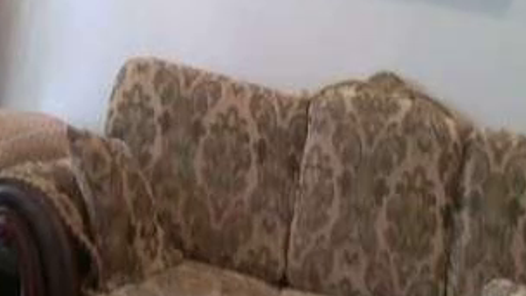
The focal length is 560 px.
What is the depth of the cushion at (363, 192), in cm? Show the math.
True size: about 52.0 cm
Endpoints: (299, 184), (452, 203)
Size in pixels = sqrt((452 - 299)^2 + (203 - 184)^2) = 154 px
Depth = focal length * true size / size in pixels = 560 * 52.0 / 154 = 189.1 cm
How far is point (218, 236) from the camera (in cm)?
204.1
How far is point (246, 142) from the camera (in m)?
2.05
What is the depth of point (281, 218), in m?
2.02
